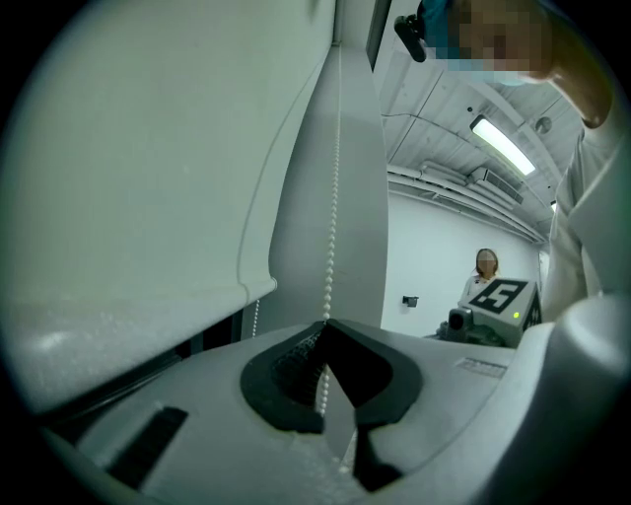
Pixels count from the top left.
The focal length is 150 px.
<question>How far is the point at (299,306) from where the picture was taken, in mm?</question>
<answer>218 mm</answer>
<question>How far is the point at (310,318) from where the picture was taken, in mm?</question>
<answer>214 mm</answer>
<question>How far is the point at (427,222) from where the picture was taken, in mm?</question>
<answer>1821 mm</answer>
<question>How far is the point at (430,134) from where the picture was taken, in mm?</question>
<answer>1149 mm</answer>
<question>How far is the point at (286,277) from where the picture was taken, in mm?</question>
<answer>226 mm</answer>
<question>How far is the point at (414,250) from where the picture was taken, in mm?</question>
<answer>1756 mm</answer>
